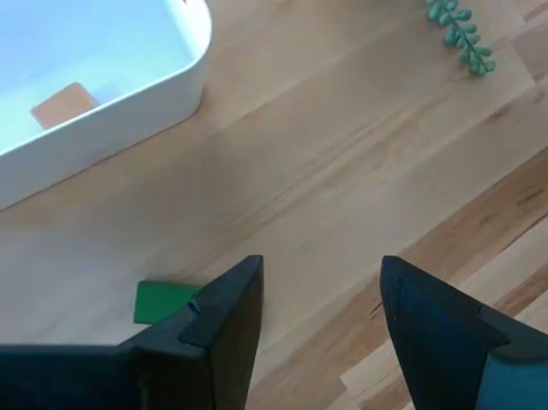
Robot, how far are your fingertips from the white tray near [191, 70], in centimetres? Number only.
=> 11.2
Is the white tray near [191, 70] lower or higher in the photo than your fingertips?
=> higher
